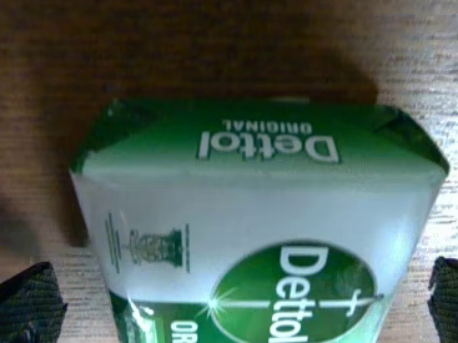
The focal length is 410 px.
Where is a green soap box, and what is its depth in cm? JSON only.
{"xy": [256, 226], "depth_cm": 6.0}
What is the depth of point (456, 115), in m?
0.082
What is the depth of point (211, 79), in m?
0.077
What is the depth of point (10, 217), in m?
0.095
